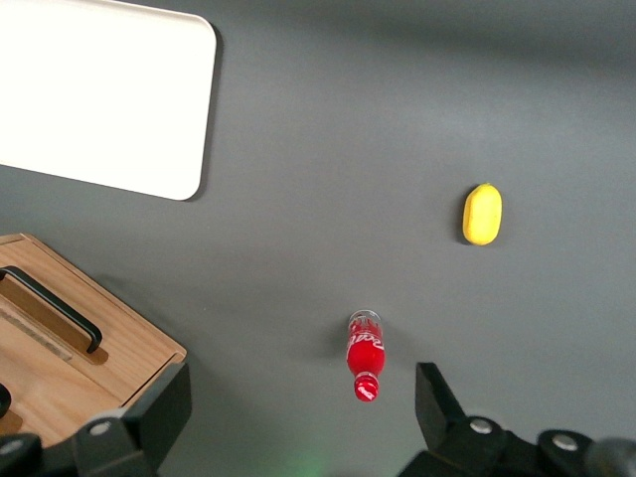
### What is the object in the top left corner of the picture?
a white tray or board

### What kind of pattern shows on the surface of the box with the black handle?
wood grain

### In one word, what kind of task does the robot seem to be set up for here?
manipulation

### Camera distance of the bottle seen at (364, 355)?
487 millimeters

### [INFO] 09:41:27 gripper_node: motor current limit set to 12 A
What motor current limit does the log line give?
12 A

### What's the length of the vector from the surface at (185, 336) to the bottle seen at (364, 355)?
329 millimeters

